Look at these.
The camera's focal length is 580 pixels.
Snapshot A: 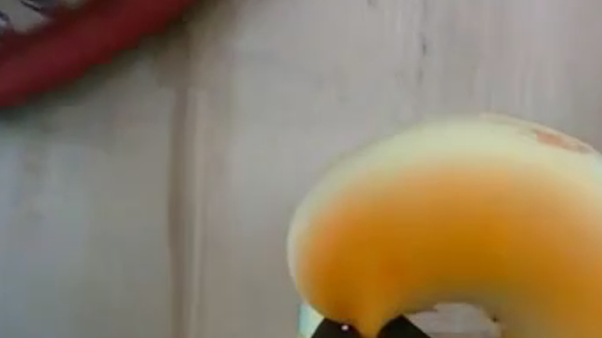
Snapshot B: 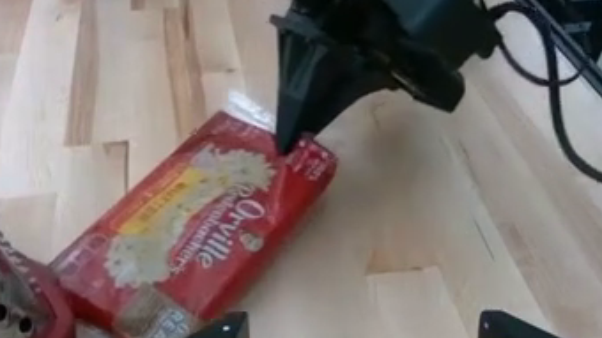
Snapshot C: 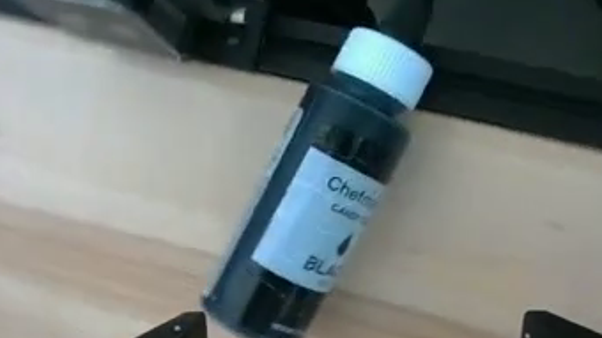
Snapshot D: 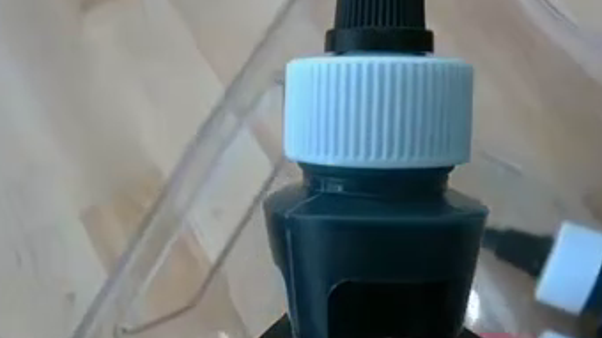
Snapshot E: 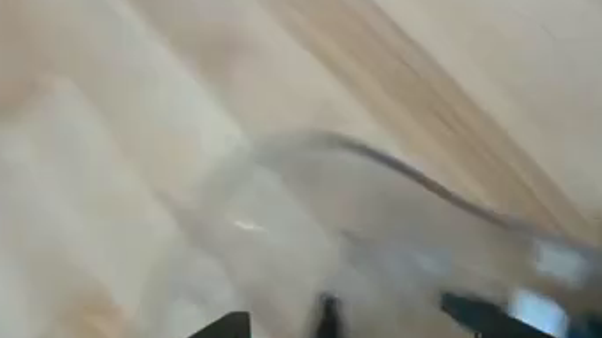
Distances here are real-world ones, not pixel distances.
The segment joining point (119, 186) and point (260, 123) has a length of 6.9 cm.
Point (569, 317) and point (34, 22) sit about 26.6 cm from each other.
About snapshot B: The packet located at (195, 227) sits 31.1 cm from the camera.
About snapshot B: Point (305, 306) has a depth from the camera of 30.2 cm.
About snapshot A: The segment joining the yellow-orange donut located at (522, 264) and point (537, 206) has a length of 0.9 cm.
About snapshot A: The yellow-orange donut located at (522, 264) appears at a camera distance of 8.6 cm.
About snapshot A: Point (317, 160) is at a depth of 15.5 cm.
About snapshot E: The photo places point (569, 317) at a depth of 19.3 cm.
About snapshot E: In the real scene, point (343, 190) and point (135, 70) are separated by 11.0 cm, point to point.
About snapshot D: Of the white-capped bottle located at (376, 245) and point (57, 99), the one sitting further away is point (57, 99).
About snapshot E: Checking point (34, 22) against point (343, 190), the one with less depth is point (343, 190).
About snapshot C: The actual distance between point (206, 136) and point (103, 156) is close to 4.1 cm.
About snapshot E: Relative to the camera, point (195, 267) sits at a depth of 23.6 cm.
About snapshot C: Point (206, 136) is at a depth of 20.2 cm.
